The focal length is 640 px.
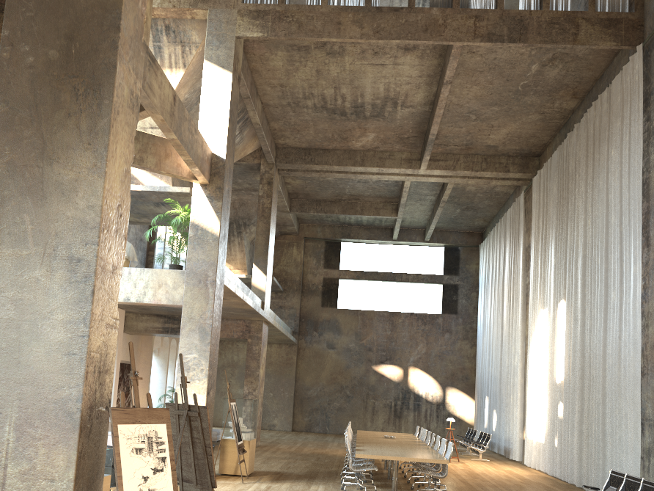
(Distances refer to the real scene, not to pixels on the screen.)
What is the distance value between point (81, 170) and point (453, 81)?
11995 millimetres

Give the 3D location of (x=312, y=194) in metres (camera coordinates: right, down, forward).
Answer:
(-0.56, -1.95, 25.28)

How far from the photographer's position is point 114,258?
5.88m

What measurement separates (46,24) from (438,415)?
976 inches

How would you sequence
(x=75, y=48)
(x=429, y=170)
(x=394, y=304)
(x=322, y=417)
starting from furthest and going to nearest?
(x=394, y=304) > (x=322, y=417) > (x=429, y=170) > (x=75, y=48)

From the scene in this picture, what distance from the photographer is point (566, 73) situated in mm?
15352

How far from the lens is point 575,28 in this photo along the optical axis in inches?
520

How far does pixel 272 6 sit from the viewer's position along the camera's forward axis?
44.9 feet

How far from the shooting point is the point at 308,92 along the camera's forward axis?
672 inches

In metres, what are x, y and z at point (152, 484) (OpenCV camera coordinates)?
(-1.49, 2.03, 5.28)

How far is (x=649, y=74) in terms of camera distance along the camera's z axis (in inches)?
498

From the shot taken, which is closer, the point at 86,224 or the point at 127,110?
the point at 86,224

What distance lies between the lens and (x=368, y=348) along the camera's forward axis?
93.7 ft

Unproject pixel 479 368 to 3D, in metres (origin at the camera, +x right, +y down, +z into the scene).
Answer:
(6.33, 5.08, 26.44)

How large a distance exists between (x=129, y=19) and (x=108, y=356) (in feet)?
10.1

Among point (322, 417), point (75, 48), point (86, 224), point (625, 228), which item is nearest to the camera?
point (86, 224)

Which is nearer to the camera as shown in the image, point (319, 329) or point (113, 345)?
point (113, 345)

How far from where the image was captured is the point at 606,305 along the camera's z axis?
518 inches

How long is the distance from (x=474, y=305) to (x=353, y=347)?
5689 millimetres

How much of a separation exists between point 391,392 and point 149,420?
77.1 feet

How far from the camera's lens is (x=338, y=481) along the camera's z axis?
1261cm

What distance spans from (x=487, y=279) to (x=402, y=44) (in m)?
13.9

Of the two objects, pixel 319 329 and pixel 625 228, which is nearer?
pixel 625 228
